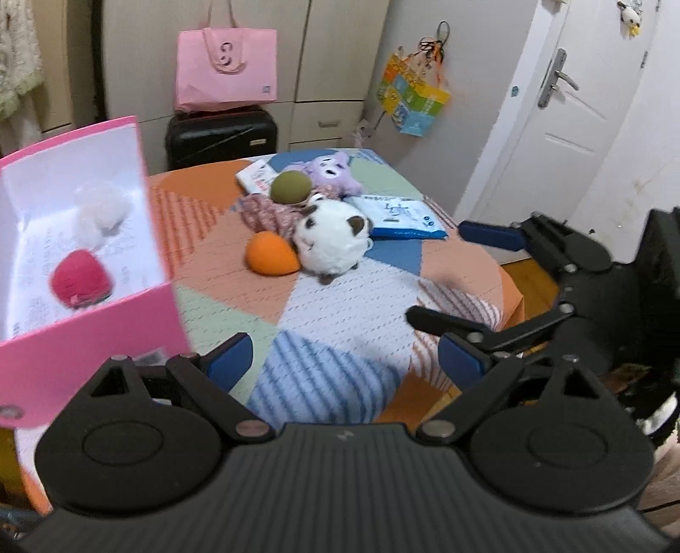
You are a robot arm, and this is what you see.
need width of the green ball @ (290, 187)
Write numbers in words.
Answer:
Five centimetres.
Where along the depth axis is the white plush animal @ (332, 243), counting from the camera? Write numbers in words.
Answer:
Twenty-eight centimetres.
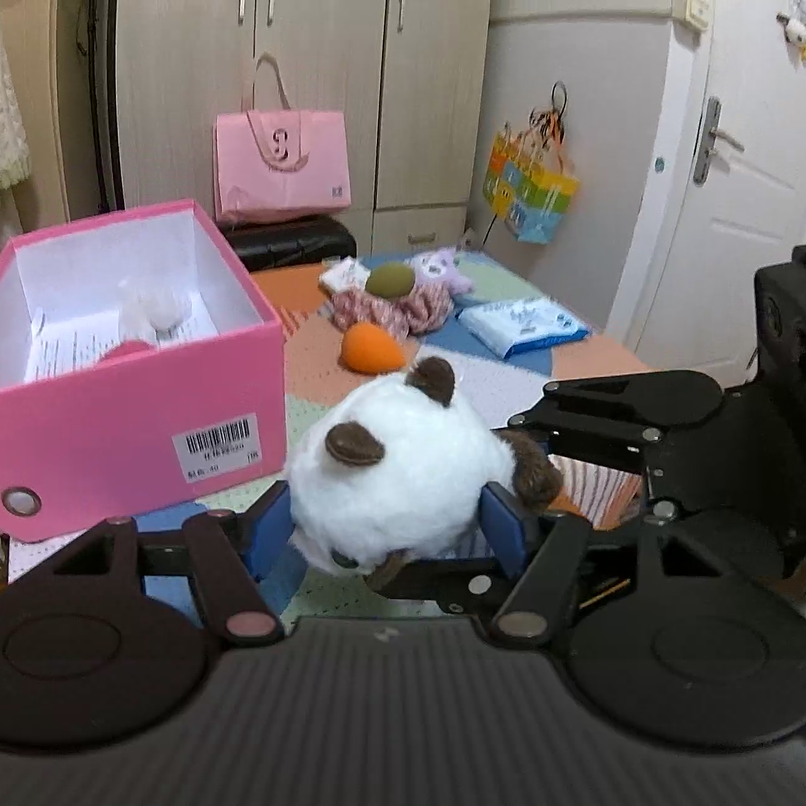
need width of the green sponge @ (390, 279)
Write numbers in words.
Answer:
Four centimetres.
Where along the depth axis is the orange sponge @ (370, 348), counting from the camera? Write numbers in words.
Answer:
Thirty-seven centimetres.
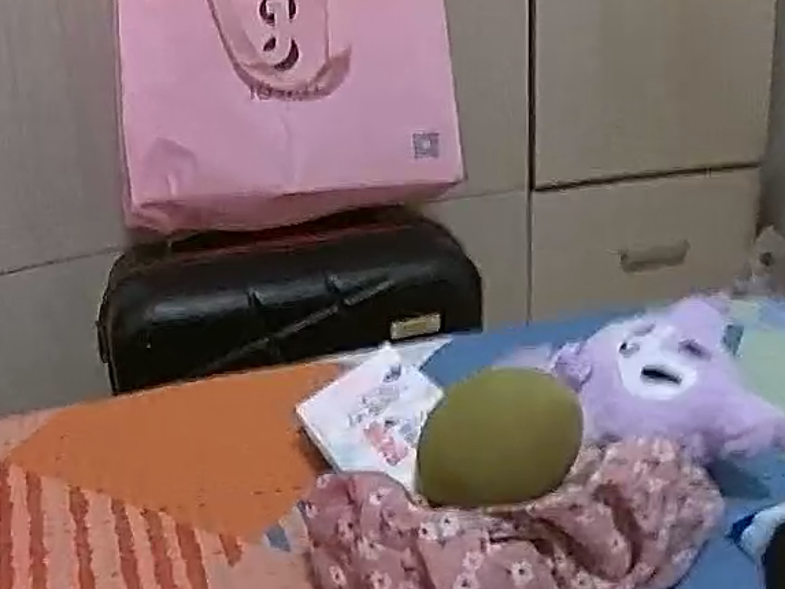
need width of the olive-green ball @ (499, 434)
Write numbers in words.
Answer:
Five centimetres.
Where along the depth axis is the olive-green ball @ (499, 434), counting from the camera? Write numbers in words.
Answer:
Twenty-seven centimetres.
